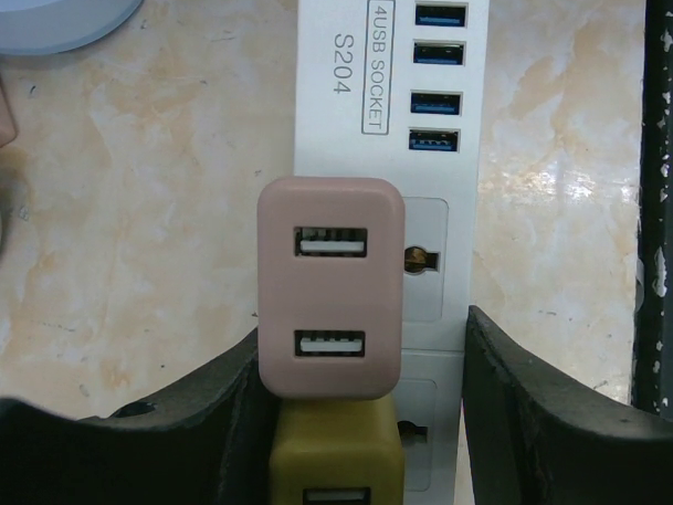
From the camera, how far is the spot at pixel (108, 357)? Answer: about 0.210 m
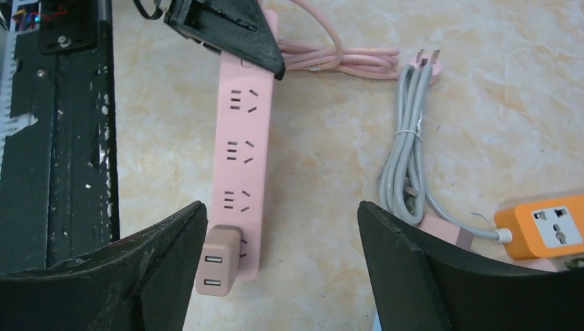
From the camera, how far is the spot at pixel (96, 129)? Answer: about 0.345 m
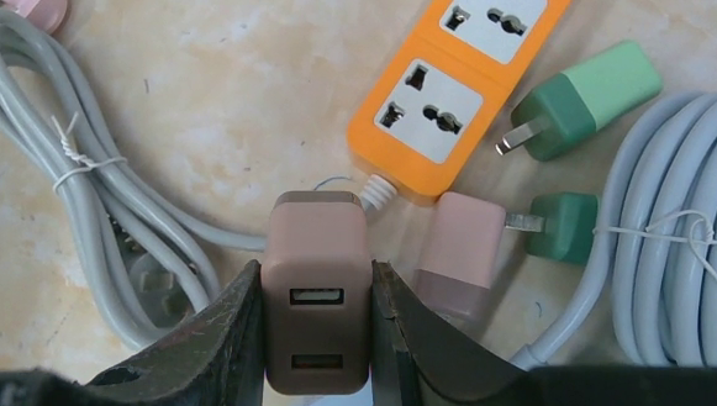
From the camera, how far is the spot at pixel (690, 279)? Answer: about 0.162 m
